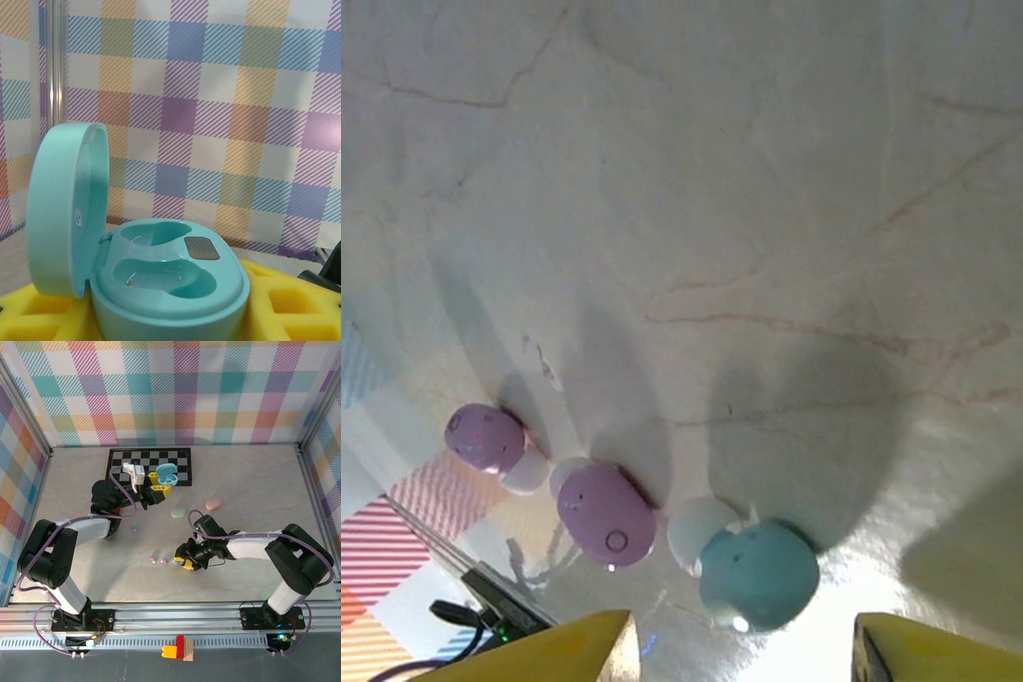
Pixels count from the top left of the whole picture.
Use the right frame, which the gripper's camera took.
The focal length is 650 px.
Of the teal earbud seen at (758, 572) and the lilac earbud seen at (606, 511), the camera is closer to the teal earbud.
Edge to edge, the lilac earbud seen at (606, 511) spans 0.015 meters.
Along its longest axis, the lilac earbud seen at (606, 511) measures 0.022 meters.
